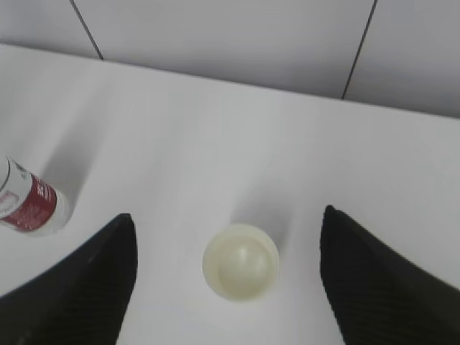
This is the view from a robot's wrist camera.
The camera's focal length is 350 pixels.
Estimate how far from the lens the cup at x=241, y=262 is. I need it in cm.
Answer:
36.1 cm
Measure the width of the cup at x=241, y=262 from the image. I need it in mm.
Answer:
75 mm
